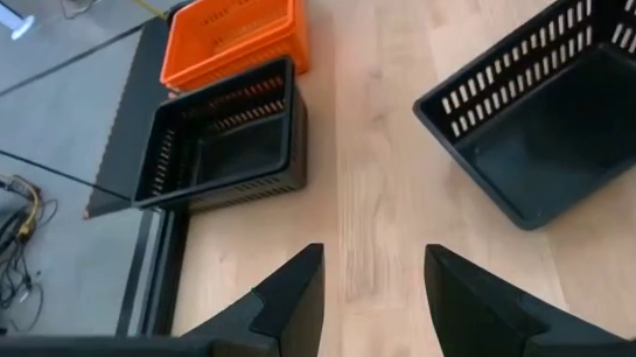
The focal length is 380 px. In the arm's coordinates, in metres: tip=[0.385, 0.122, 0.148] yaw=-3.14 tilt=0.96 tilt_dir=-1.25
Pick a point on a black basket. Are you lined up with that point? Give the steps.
Black basket: pixel (586, 90)
Spot straight below the gripper: (461, 350)
Error right in the image ≈ 0.114 m
Error up in the image ≈ 0.162 m
Image right, in the arm's axes = (cos(yaw), sin(yaw)) = (cos(-3.14), sin(-3.14)) = (-1.000, -0.002)
Image up, in the arm's axes = (-sin(yaw), cos(yaw)) = (0.002, -1.000)
Move = error right * image right + error up * image up = 0.114 * (-1.000, -0.002) + 0.162 * (0.002, -1.000) = (-0.114, -0.162) m
Target = tip + move = (0.385, 0.122) + (-0.114, -0.162) = (0.271, -0.040) m
Distance to move = sqrt((-0.114)^2 + (-0.162)^2) = 0.198 m
Lined up (within 0.02 m)? 0.198 >= 0.02, so no
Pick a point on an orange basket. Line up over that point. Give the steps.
Orange basket: pixel (240, 27)
Spot straight below the gripper: (461, 350)
Error right in the image ≈ -0.192 m
Error up in the image ≈ 0.374 m
Image right, in the arm's axes = (cos(yaw), sin(yaw)) = (cos(-3.14), sin(-3.14)) = (-1.000, -0.002)
Image up, in the arm's axes = (-sin(yaw), cos(yaw)) = (0.002, -1.000)
Move = error right * image right + error up * image up = -0.192 * (-1.000, -0.002) + 0.374 * (0.002, -1.000) = (0.193, -0.374) m
Target = tip + move = (0.385, 0.122) + (0.193, -0.374) = (0.578, -0.252) m
Distance to move = sqrt(0.193^2 + (-0.374)^2) = 0.421 m
Lined up before the move (within 0.02 m)? 0.421 >= 0.02, so no
